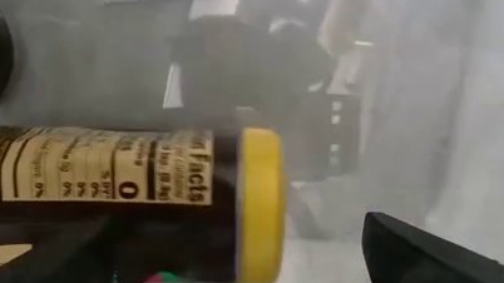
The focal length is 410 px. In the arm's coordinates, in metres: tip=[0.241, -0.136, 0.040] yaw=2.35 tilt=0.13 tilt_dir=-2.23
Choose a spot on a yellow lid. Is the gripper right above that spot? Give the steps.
Yellow lid: pixel (261, 204)
Spot straight below the gripper: (244, 233)
Gap right in the picture ≈ 0.005 m
Gap up in the picture ≈ 0.008 m
Picture right, in the arm's axes = (cos(yaw), sin(yaw)) = (cos(2.35), sin(2.35)) = (-0.703, 0.711)
Picture up, in the arm's axes = (-sin(yaw), cos(yaw)) = (-0.711, -0.703)
Move = gap right × picture right + gap up × picture up = 0.005 × (-0.703, 0.711) + 0.008 × (-0.711, -0.703) = (-0.009, -0.002) m
Goal = tip + move = (0.241, -0.136) + (-0.009, -0.002) = (0.232, -0.138) m
Distance to move = √((-0.009)² + (-0.002)²) = 0.009 m
Lined up (within 0.02 m)? 0.009 < 0.02, so yes
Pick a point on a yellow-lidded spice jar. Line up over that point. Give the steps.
Yellow-lidded spice jar: pixel (80, 204)
Spot straight below the gripper: (244, 233)
Gap right in the picture ≈ -0.044 m
Gap up in the picture ≈ 0.008 m
Picture right, in the arm's axes = (cos(yaw), sin(yaw)) = (cos(2.35), sin(2.35)) = (-0.703, 0.711)
Picture up, in the arm's axes = (-sin(yaw), cos(yaw)) = (-0.711, -0.703)
Move = gap right × picture right + gap up × picture up = -0.044 × (-0.703, 0.711) + 0.008 × (-0.711, -0.703) = (0.025, -0.037) m
Goal = tip + move = (0.241, -0.136) + (0.025, -0.037) = (0.266, -0.173) m
Distance to move = √(0.025² + (-0.037)²) = 0.045 m
Lined up already (within 0.02 m)? 0.045 ≥ 0.02, so no
